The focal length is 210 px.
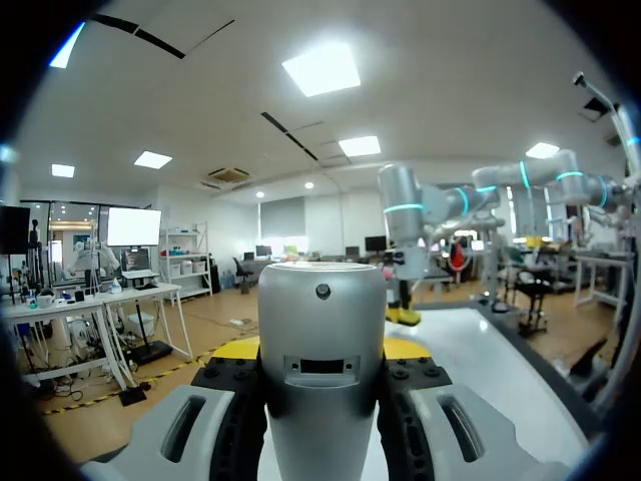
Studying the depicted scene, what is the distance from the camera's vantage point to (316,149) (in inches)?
128.96

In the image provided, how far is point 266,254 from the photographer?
5.706 m

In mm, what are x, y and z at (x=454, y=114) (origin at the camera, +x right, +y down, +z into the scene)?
(1694, -1751, 2000)

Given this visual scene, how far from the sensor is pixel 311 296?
0.069 meters

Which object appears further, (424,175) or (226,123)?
(424,175)

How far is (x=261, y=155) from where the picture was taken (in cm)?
329.5

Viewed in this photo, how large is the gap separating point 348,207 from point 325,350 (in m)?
5.323

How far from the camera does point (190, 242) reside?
4.370 meters

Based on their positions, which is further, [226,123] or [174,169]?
[174,169]

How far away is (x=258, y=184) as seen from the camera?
4552 mm

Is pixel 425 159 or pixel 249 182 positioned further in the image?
pixel 249 182

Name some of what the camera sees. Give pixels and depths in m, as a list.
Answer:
- probe (323, 370): 0.069 m

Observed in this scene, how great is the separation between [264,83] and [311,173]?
2642 millimetres

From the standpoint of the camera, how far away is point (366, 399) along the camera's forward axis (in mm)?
70

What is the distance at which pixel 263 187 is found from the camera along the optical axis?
15.552 feet

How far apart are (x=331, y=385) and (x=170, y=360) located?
2.286 meters

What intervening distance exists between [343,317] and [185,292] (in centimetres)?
498.3

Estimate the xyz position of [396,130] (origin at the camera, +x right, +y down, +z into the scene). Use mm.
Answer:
(1037, -1716, 2654)
